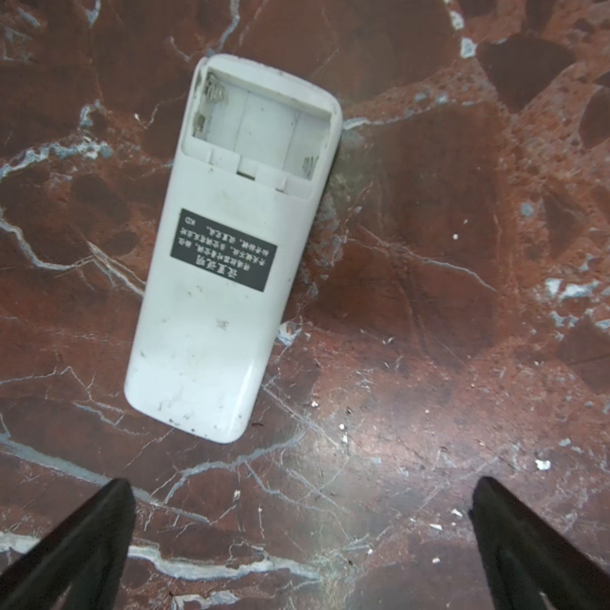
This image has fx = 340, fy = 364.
Prompt: Guess the length of the back-up remote. (in cm) Number only.
Response: 13.1

Prompt: Give me the width of the back-up remote, please. (in cm) Number only.
Response: 5.3

